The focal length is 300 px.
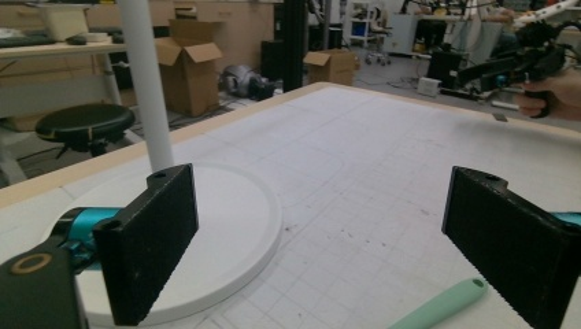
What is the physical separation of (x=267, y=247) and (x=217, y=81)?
235.3 centimetres

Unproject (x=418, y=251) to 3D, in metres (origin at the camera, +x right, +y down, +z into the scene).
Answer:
(0.113, 0.076, 0.261)

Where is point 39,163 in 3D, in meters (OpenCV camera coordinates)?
(-1.447, -0.005, 1.696)

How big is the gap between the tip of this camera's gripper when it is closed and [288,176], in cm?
25.5

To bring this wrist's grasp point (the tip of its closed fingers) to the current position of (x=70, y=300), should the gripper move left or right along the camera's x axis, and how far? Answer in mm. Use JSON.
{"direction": "left", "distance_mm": 45}

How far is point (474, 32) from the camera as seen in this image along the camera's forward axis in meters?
3.11

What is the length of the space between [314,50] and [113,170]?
12.473ft

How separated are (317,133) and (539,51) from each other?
14.15 inches

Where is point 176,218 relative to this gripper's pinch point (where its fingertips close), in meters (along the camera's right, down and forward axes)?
(-0.043, 0.008, -0.028)

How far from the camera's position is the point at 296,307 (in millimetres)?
210

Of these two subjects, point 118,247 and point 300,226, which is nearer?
point 118,247

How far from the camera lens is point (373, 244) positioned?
0.877ft

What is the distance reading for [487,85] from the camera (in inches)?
18.97

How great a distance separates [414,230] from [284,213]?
12.7cm

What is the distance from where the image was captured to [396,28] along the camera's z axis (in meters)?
4.80

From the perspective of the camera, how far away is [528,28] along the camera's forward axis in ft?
1.49

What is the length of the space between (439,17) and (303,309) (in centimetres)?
533.6

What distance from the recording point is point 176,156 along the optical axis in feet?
1.33

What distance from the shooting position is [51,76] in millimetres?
1676

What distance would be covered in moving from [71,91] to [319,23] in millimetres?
2883

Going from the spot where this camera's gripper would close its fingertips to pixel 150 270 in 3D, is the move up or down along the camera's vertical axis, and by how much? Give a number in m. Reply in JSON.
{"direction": "down", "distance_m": 0.018}

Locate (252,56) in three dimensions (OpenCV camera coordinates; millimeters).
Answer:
(-417, -1185, 3267)

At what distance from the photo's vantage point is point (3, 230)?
26.9 cm

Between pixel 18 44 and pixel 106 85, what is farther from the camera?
pixel 106 85

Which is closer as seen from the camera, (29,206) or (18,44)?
(29,206)

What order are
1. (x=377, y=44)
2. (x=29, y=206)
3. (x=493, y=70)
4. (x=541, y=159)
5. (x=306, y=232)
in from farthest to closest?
(x=377, y=44), (x=493, y=70), (x=541, y=159), (x=29, y=206), (x=306, y=232)

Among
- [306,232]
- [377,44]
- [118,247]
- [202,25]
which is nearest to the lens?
[118,247]
